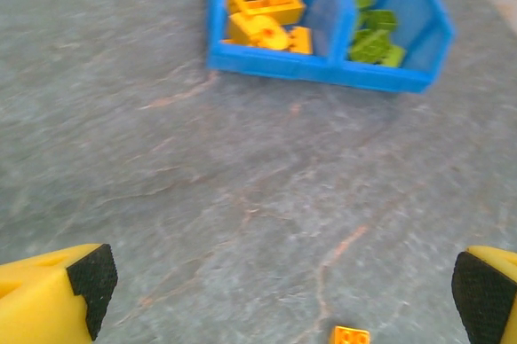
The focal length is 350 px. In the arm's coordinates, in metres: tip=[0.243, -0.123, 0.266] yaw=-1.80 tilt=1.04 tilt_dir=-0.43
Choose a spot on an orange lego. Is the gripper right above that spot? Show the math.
Orange lego: at (300, 35)
Going straight down, the gripper lands at: (194, 321)
Gap right in the picture ≈ 0.094 m
Gap up in the picture ≈ 0.341 m
Picture right, in the arm's axes = (cos(yaw), sin(yaw)) = (cos(-1.80), sin(-1.80)) = (-0.227, -0.974)
Picture up, in the arm's axes = (-sin(yaw), cos(yaw)) = (0.974, -0.227)
Move = gap right × picture right + gap up × picture up = 0.094 × (-0.227, -0.974) + 0.341 × (0.974, -0.227) = (0.311, -0.169) m
Goal = tip + move = (0.243, -0.123) + (0.311, -0.169) = (0.554, -0.292) m
Length of the move = √(0.311² + (-0.169)²) = 0.354 m
Lined up (within 0.02 m)? 0.354 ≥ 0.02, so no
